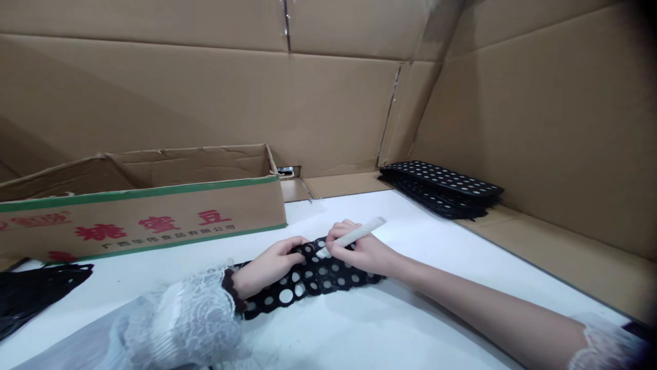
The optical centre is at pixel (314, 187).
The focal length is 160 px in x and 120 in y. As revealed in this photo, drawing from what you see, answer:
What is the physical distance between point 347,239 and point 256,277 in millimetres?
127

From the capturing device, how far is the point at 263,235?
1.095 ft

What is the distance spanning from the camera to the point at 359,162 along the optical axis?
2.117ft

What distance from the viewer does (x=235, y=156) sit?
1.659 feet

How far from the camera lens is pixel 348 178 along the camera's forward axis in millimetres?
617

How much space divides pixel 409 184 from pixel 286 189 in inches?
14.99

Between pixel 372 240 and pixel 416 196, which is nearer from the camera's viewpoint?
pixel 372 240

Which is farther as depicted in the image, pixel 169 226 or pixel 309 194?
pixel 309 194

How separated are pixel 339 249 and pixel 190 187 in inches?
9.48

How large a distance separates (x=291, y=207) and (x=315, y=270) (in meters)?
0.224

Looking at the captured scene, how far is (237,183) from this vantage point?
25.1cm

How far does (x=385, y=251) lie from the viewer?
207 millimetres

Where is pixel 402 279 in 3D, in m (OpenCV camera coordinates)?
(0.106, 0.146, 0.194)

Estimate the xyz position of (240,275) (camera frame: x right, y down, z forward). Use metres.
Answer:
(-0.086, 0.136, 0.190)

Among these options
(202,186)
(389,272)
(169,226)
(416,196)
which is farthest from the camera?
(416,196)

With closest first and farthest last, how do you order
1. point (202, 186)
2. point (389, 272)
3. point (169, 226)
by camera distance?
1. point (389, 272)
2. point (202, 186)
3. point (169, 226)

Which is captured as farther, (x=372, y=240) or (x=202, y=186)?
(x=202, y=186)

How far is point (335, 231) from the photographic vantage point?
24.3 cm

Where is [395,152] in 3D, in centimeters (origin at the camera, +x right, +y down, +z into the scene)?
(32.5, -19.2, 64.9)

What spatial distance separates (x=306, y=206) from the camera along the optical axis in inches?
17.34

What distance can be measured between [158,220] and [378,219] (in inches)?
13.30

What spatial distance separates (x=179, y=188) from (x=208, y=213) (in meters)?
0.075

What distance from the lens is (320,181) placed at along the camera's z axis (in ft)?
1.943
